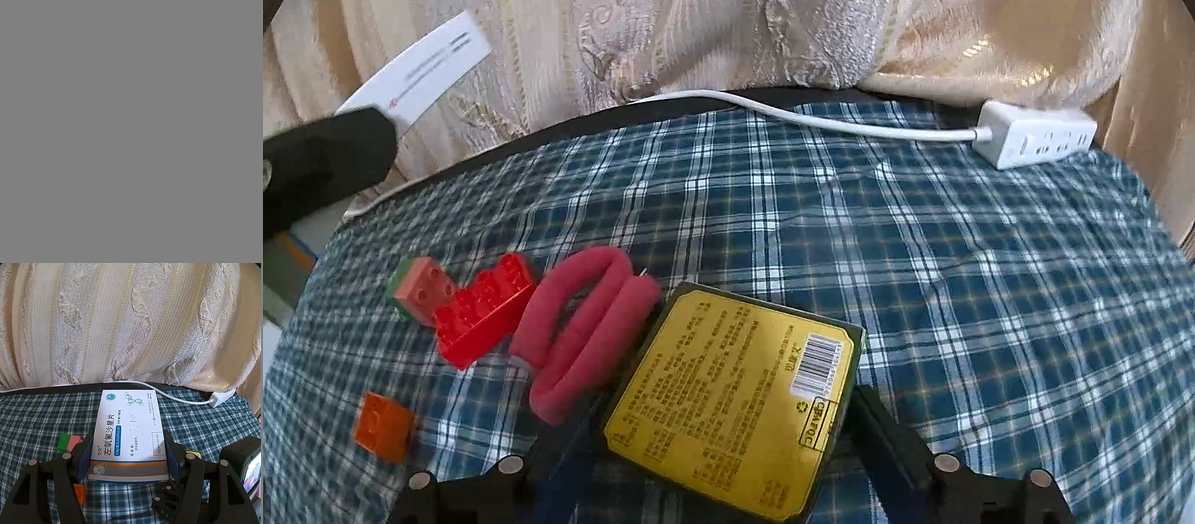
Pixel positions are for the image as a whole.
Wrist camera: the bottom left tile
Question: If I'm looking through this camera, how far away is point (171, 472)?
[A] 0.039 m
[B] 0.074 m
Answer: [B]

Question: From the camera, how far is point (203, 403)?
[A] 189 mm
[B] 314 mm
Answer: [B]

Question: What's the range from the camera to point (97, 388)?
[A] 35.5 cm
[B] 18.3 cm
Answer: [A]

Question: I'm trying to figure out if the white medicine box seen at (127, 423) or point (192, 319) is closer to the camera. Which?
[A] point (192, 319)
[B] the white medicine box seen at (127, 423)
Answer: [B]

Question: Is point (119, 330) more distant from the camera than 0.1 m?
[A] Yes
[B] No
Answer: [A]

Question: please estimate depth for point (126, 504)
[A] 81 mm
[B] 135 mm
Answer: [B]

